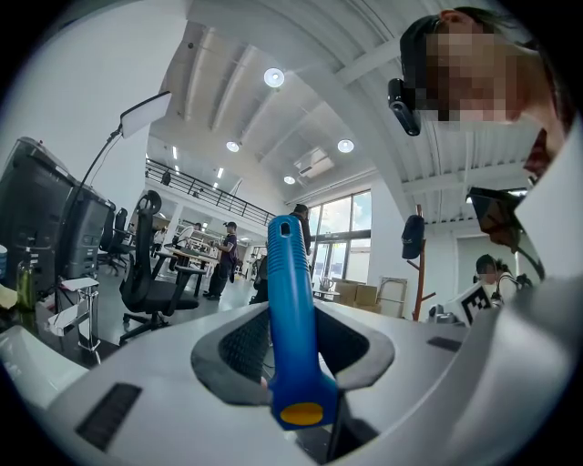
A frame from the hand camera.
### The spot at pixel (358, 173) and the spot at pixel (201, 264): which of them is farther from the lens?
The spot at pixel (358, 173) is the farther one.

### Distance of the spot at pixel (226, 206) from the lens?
About 5.86 metres.

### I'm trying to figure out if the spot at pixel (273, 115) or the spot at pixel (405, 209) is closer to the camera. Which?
Closer: the spot at pixel (405, 209)

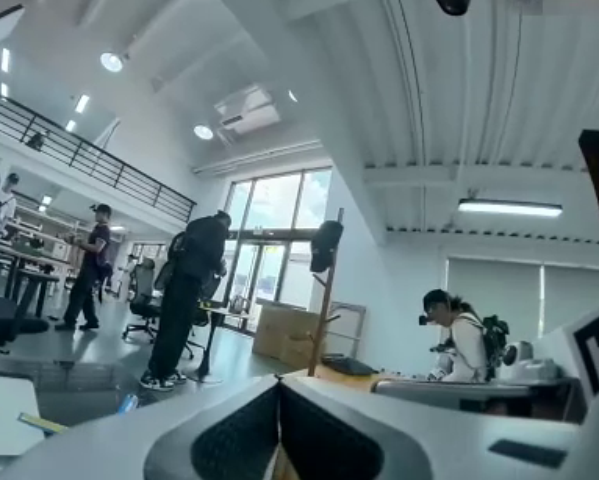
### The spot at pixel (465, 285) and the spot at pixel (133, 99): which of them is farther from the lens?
The spot at pixel (133, 99) is the farther one.

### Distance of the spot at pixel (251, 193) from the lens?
About 6.54 metres.

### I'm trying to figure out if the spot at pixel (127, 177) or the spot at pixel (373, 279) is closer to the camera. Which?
Closer: the spot at pixel (373, 279)

